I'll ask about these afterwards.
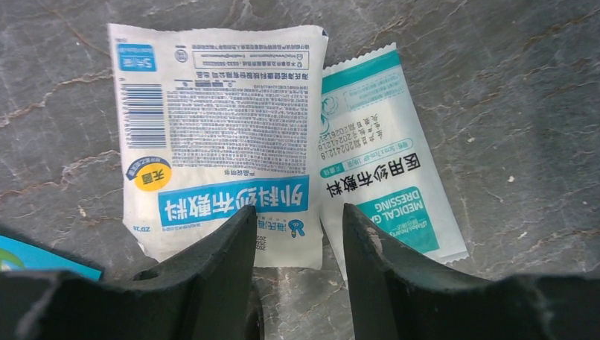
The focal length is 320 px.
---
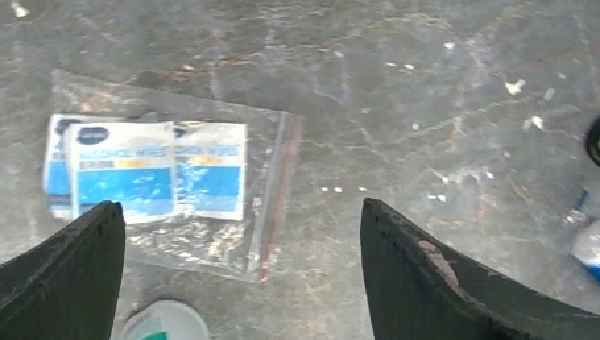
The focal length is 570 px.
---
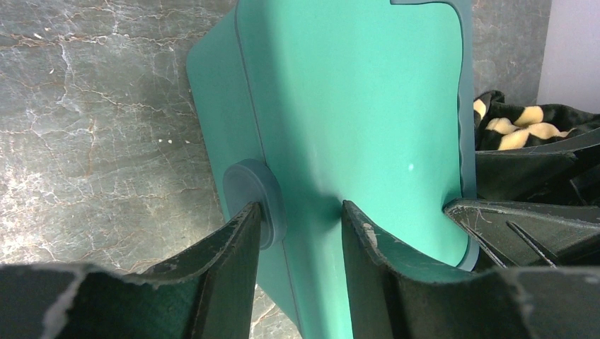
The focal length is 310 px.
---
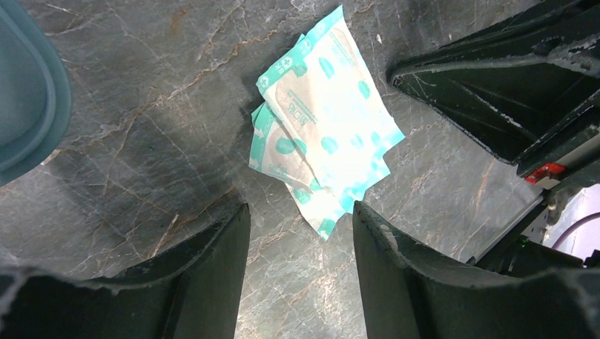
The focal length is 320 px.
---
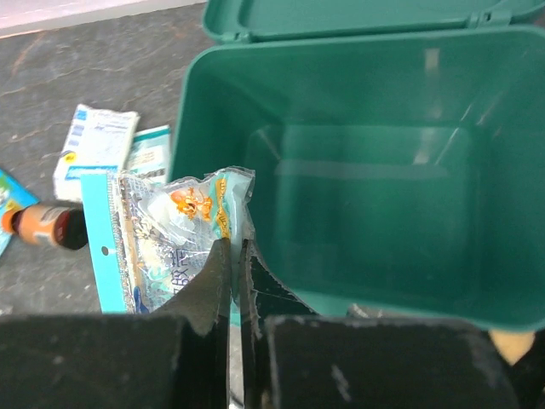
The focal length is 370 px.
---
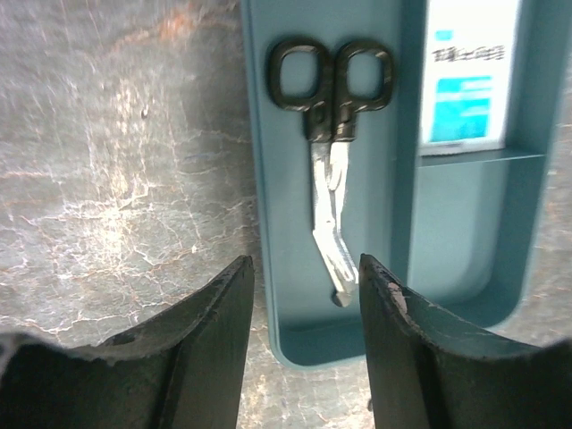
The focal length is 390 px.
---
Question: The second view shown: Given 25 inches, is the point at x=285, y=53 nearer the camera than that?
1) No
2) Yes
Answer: 2

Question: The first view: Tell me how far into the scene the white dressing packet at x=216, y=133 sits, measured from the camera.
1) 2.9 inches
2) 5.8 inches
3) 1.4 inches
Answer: 2

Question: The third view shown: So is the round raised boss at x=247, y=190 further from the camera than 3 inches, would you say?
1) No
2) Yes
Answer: 2

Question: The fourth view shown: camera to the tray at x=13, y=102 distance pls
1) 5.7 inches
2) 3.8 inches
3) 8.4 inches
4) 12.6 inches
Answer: 2

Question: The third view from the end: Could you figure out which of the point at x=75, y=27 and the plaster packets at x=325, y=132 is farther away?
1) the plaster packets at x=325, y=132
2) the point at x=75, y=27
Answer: 1

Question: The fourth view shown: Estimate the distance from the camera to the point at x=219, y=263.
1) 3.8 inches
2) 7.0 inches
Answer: 1

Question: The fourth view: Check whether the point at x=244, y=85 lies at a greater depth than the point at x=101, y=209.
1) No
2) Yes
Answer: 2

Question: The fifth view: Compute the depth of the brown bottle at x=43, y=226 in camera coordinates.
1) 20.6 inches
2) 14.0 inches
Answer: 2

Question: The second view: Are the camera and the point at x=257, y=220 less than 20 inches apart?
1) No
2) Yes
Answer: 2

